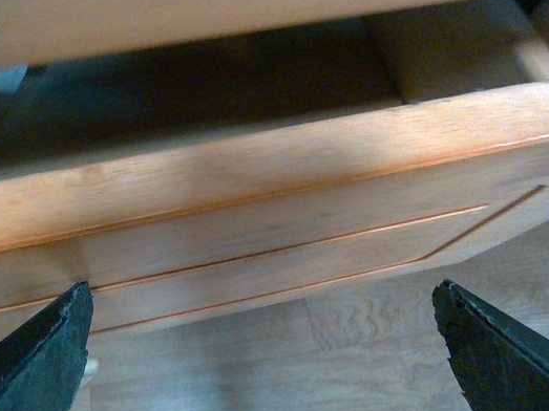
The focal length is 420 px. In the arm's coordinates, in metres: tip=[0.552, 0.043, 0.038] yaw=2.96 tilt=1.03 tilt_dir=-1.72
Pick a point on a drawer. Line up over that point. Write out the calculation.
Drawer: pixel (208, 178)
Where the gripper would land: (242, 393)
Gap right in the picture ≈ -0.010 m
Gap up in the picture ≈ 0.008 m
Picture right, in the arm's axes = (cos(yaw), sin(yaw)) = (cos(2.96), sin(2.96)) = (-0.984, 0.181)
Picture up, in the arm's axes = (-sin(yaw), cos(yaw)) = (-0.181, -0.984)
Move = gap right × picture right + gap up × picture up = -0.010 × (-0.984, 0.181) + 0.008 × (-0.181, -0.984) = (0.008, -0.010) m
New position = tip + move = (0.552, 0.043) + (0.008, -0.010) = (0.560, 0.033) m
Distance to move = √(0.008² + (-0.010)²) = 0.013 m
Already lined up (within 0.02 m)? 0.013 < 0.02, so yes
